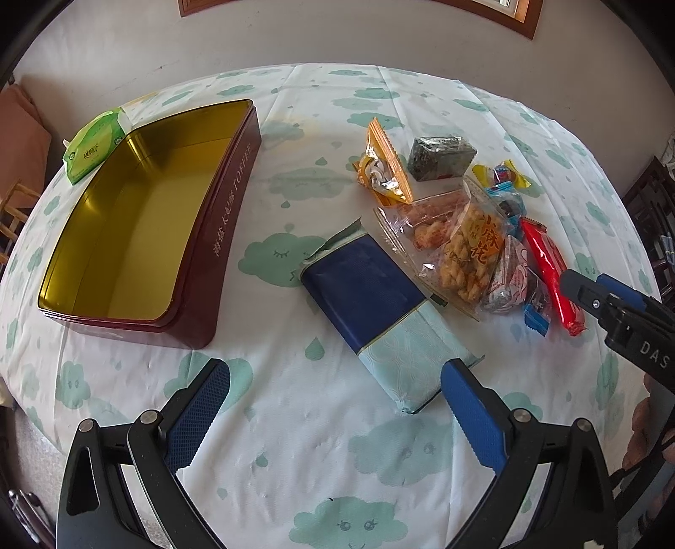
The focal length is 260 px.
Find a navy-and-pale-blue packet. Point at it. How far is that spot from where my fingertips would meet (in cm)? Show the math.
Where the fingertips would meet: at (335, 354), depth: about 13.1 cm
Navy-and-pale-blue packet: at (404, 342), depth: about 13.9 cm
Forward = object depth - fingertip depth = 13.9 - 13.1 = 0.8 cm
Right of the fingertips: about 3.8 cm
Down from the fingertips: about -0.4 cm
Total distance = sqrt(forward^2 + right^2 + down^2) = sqrt(0.8^2 + 3.8^2 + (-0.4)^2) = 3.9 cm
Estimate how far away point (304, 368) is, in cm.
14.8
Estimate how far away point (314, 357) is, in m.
0.152
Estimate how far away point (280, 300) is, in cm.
16.7
